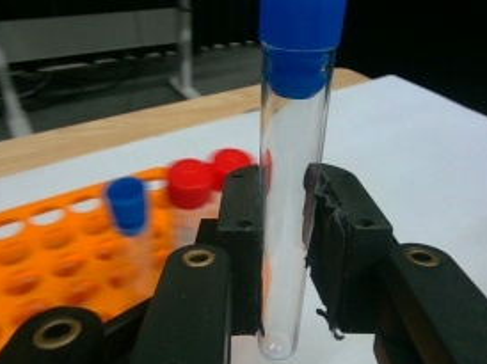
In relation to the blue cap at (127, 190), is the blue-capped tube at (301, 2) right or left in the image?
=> right
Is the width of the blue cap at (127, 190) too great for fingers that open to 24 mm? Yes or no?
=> No
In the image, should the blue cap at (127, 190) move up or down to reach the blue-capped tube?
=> up
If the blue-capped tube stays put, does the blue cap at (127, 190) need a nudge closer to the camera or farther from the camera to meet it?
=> closer
